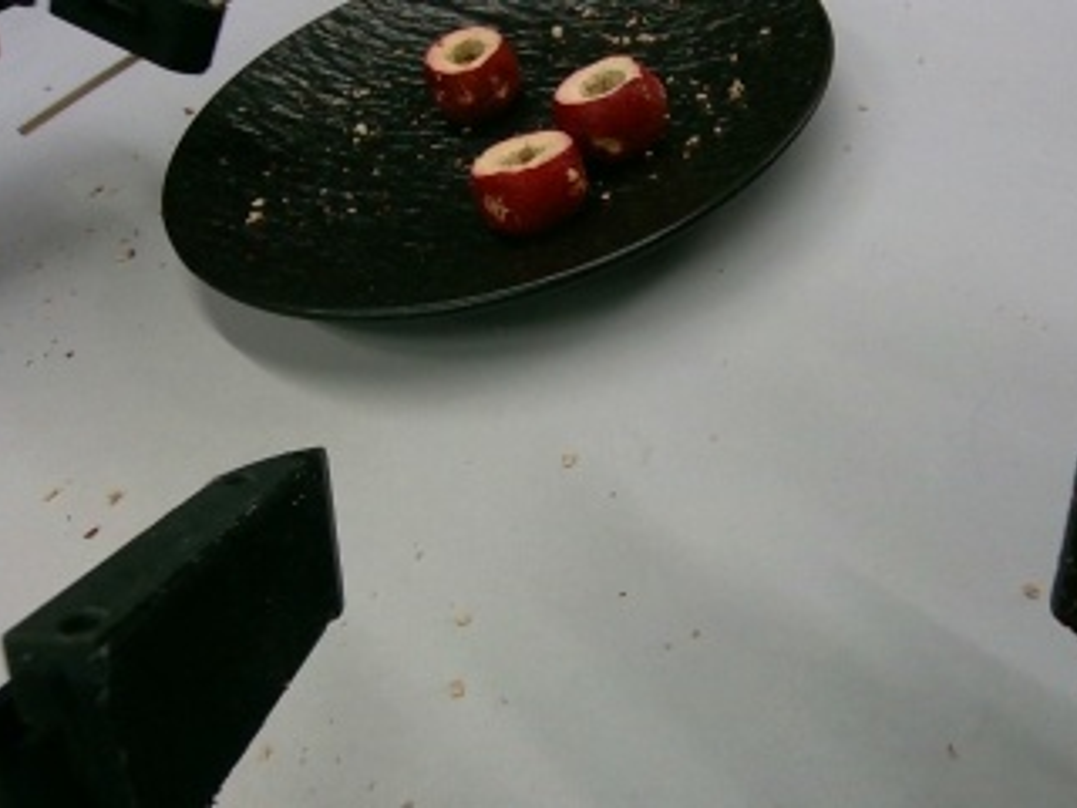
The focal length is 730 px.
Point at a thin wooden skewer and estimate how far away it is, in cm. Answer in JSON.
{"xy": [106, 75], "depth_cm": 34.7}
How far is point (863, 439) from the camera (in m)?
0.15
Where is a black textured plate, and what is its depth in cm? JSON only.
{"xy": [318, 210], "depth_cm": 21.8}
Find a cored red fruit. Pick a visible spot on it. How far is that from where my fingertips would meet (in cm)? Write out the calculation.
Where the fingertips would meet: pixel (685, 445), depth: about 11.2 cm
Cored red fruit: pixel (526, 173), depth: about 17.7 cm
Ahead = object depth - fingertip depth = 17.7 - 11.2 = 6.5 cm
Right of the fingertips: about -3.3 cm
Down from the fingertips: about -6.2 cm
Straight-line distance = sqrt(ahead^2 + right^2 + down^2) = sqrt(6.5^2 + (-3.3)^2 + (-6.2)^2) = 9.6 cm
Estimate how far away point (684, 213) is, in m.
0.17
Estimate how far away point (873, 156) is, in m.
0.21
